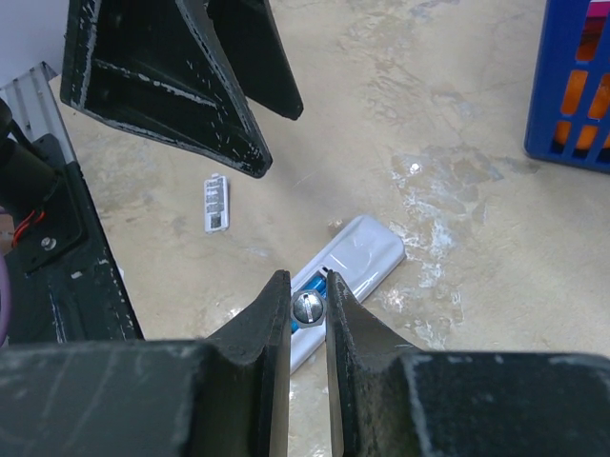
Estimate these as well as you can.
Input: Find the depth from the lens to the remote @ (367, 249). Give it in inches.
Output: 10.7 in
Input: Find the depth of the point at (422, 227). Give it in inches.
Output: 11.5 in
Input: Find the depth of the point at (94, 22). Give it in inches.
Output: 5.1 in
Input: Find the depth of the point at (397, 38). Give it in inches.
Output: 15.9 in
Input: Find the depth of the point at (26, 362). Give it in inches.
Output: 1.3 in
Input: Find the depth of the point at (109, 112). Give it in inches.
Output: 6.1 in
